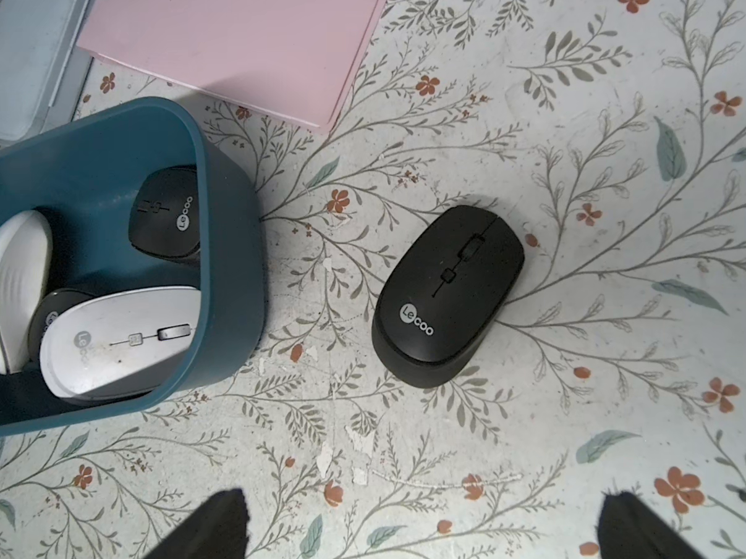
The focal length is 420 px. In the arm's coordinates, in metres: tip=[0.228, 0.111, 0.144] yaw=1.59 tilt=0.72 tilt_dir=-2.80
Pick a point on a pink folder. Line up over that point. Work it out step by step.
Pink folder: pixel (237, 7)
Where the gripper would land: (496, 434)
Offset right in the picture: about -0.184 m
Offset up in the picture: about 0.279 m
Picture right, in the arm's axes = (cos(yaw), sin(yaw)) = (cos(1.59), sin(1.59)) = (-0.019, 1.000)
Picture up, in the arm's axes = (-sin(yaw), cos(yaw)) = (-1.000, -0.019)
Move = offset right * picture right + offset up * picture up = -0.184 * (-0.019, 1.000) + 0.279 * (-1.000, -0.019) = (-0.276, -0.189) m
Goal = tip + move = (0.228, 0.111) + (-0.276, -0.189) = (-0.048, -0.078) m
Distance to move = sqrt((-0.276)^2 + (-0.189)^2) = 0.335 m
Lined up already (within 0.02 m)? 0.335 >= 0.02, so no
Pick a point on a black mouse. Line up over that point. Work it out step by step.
Black mouse: pixel (451, 282)
Where the gripper would land: (496, 434)
Offset right in the picture: about -0.018 m
Offset up in the picture: about 0.072 m
Picture right, in the arm's axes = (cos(yaw), sin(yaw)) = (cos(1.59), sin(1.59)) = (-0.019, 1.000)
Picture up, in the arm's axes = (-sin(yaw), cos(yaw)) = (-1.000, -0.019)
Move = offset right * picture right + offset up * picture up = -0.018 * (-0.019, 1.000) + 0.072 * (-1.000, -0.019) = (-0.072, -0.019) m
Goal = tip + move = (0.228, 0.111) + (-0.072, -0.019) = (0.156, 0.092) m
Distance to move = sqrt((-0.072)^2 + (-0.019)^2) = 0.074 m
Lined up already (within 0.02 m)? 0.074 >= 0.02, so no
